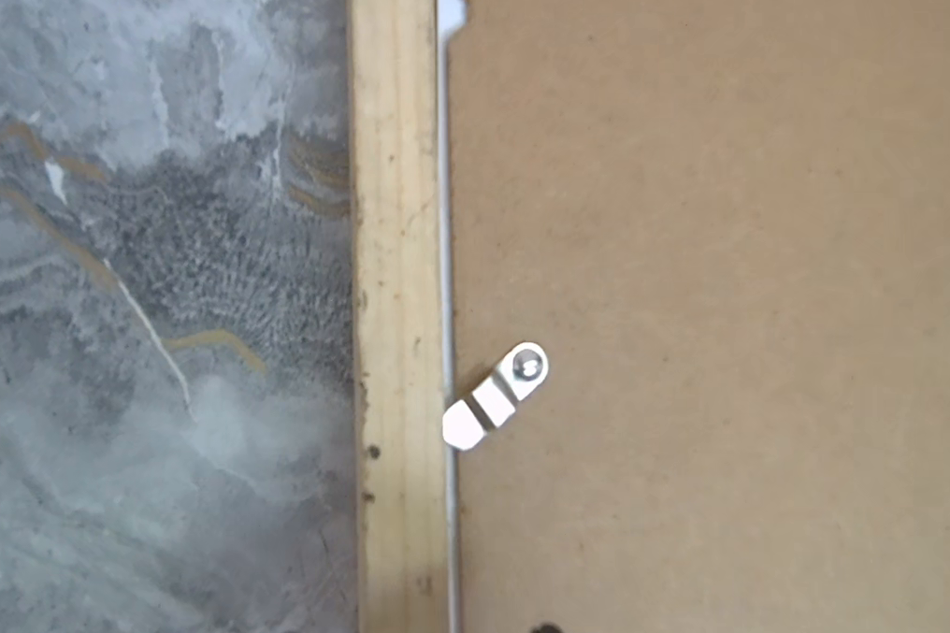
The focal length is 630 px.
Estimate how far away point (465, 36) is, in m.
0.118
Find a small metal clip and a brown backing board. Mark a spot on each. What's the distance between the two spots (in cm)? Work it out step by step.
Small metal clip: at (481, 412), depth ~ 11.4 cm
Brown backing board: at (893, 73), depth ~ 13.2 cm
Difference across the image ~ 10.9 cm
Depth difference = 13.2 - 11.4 = 1.8 cm
Total distance = sqrt(difference across the image**2 + depth difference**2) = sqrt(10.9**2 + 1.8**2) = 11.0 cm
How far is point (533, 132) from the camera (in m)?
0.120
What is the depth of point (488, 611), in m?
0.117
